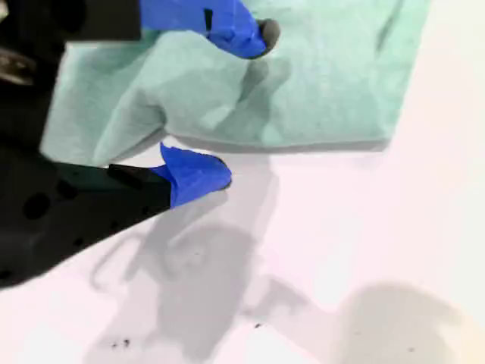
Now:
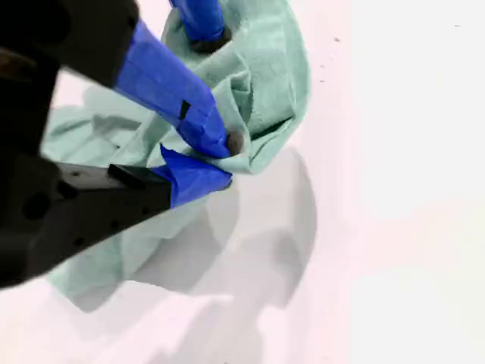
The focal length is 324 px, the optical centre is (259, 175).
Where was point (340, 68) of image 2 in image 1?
out of view
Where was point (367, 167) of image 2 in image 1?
out of view
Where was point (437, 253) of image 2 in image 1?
out of view
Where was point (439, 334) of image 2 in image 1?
out of view
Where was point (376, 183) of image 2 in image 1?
out of view
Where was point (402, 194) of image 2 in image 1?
out of view
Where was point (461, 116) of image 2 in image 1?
out of view
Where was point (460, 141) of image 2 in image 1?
out of view
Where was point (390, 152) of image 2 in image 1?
out of view
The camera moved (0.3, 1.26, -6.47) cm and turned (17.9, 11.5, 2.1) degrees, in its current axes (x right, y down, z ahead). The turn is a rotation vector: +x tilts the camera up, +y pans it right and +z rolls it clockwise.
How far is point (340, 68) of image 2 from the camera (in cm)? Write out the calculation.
Same point in image 1: out of view, so can't triangulate
Estimated depth: about 23.8 cm
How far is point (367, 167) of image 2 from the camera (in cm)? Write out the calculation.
Same point in image 1: out of view, so can't triangulate
Estimated depth: about 19.9 cm
